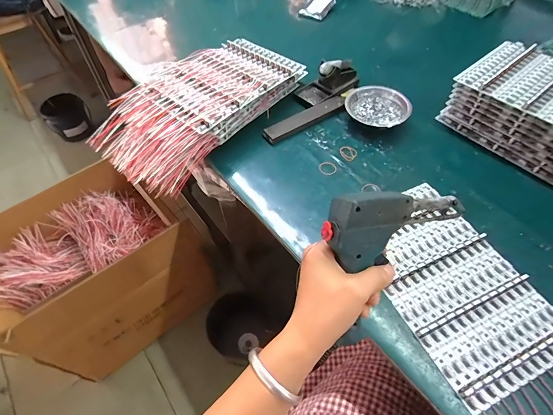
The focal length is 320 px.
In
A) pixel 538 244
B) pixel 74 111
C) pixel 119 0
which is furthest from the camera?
pixel 74 111

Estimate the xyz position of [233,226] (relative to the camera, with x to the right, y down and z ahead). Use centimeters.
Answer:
(-13.1, 5.5, 95.2)

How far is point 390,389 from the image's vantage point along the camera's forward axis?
51.3 centimetres

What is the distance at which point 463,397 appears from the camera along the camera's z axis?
397 mm

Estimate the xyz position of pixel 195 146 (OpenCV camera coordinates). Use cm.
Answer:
(-14.9, -11.1, 57.9)

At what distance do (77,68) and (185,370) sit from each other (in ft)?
5.379

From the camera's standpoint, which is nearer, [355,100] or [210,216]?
[355,100]

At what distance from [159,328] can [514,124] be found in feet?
3.312

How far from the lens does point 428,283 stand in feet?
1.579

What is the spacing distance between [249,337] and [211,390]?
8.73 inches

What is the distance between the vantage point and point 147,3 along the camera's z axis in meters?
1.492

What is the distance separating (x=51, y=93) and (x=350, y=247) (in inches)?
82.53

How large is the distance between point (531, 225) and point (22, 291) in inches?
44.41

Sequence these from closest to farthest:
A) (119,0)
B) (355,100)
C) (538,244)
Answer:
(538,244) → (355,100) → (119,0)

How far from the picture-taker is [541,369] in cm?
41.7

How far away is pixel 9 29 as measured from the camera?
4.945 ft

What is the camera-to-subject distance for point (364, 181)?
0.595 meters

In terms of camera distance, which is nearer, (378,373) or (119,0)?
(378,373)

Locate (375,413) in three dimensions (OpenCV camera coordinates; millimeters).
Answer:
(143, 300, 480)

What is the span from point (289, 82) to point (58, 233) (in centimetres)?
77.7

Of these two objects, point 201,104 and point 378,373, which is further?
point 201,104

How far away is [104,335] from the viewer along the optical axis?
84.8 centimetres

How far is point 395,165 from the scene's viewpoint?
615 millimetres
